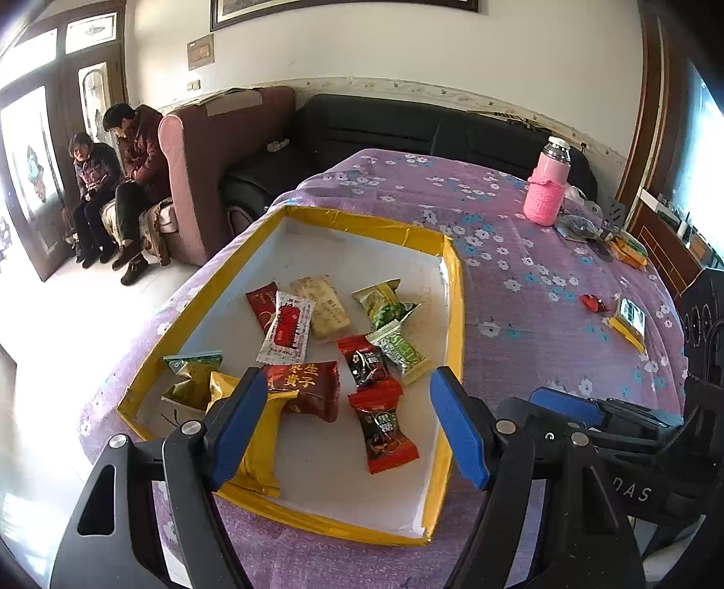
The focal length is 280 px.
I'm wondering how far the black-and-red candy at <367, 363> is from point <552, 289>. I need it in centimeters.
30.2
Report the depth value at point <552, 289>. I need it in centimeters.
32.3
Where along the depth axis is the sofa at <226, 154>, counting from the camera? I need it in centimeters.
118.9
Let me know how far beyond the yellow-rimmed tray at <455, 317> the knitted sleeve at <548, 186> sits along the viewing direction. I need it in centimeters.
16.3
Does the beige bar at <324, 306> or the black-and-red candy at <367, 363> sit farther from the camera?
beige bar
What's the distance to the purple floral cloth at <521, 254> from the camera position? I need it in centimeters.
37.2
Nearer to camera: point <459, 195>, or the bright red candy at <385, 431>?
bright red candy at <385, 431>
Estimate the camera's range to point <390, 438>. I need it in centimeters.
17.7
